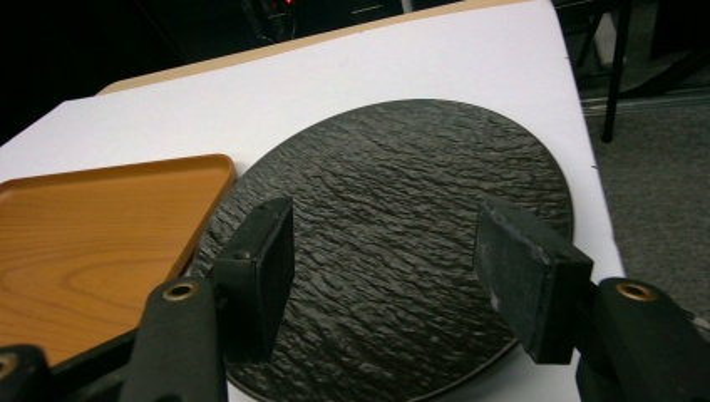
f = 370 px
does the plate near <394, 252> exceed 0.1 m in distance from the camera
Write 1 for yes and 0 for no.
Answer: 1
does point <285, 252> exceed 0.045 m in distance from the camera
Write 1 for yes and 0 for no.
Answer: 1
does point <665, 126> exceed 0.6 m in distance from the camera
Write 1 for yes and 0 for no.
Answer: 1
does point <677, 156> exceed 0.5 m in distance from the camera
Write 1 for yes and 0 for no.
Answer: 1
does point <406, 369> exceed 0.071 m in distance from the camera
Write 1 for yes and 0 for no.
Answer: 1
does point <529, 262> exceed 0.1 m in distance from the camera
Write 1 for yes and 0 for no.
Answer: 0
